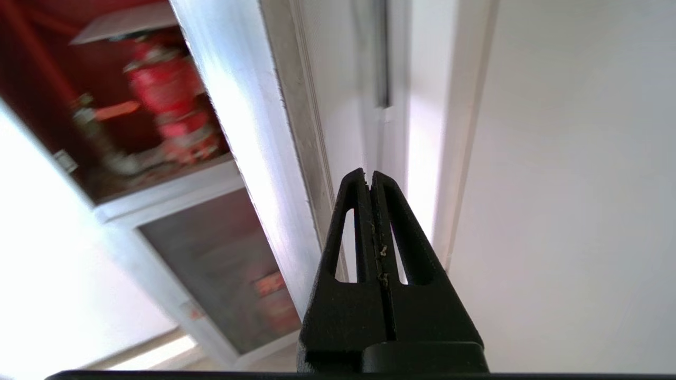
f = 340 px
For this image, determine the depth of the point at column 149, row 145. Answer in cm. 68.7
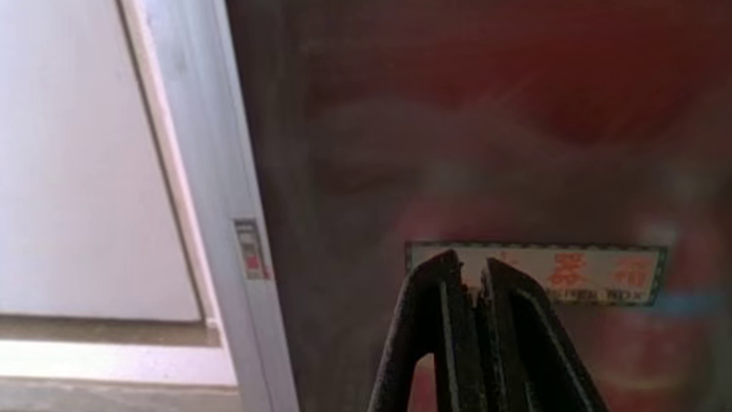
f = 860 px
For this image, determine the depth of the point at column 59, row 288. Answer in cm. 133.9
